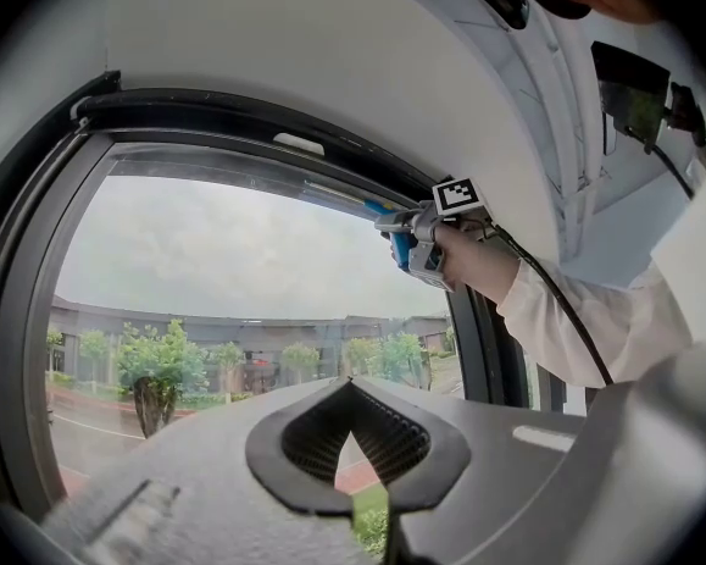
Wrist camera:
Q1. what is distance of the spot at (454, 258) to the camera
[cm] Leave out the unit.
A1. 24.3

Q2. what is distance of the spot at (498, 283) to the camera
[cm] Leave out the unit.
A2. 20.7

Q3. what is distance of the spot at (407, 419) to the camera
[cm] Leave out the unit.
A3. 6.1

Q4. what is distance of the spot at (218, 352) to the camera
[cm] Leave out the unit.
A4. 19.9

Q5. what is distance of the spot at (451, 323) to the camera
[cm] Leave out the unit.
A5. 42.1

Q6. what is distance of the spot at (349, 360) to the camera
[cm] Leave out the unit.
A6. 28.6

